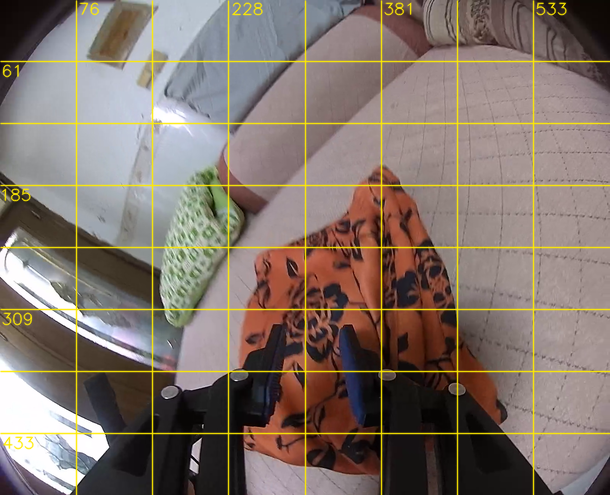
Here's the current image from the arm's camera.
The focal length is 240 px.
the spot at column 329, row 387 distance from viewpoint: 142 mm
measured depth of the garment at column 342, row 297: 166 mm
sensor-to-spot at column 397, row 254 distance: 162 mm
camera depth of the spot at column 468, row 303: 142 mm
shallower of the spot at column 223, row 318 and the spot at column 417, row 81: the spot at column 417, row 81
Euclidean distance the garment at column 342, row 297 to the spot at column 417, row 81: 451 mm
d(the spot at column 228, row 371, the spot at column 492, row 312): 423 mm
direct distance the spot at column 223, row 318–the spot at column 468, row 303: 522 mm
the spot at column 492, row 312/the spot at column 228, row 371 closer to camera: the spot at column 492, row 312
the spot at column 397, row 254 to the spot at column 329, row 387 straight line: 105 mm
